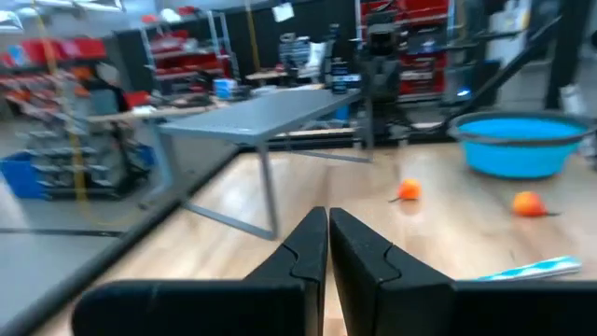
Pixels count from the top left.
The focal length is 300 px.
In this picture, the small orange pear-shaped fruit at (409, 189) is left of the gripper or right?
Right
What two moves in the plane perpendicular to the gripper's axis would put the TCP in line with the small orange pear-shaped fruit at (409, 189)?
15.8 cm to the right and 13.4 cm down
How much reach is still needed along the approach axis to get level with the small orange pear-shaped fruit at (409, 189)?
33.9 cm
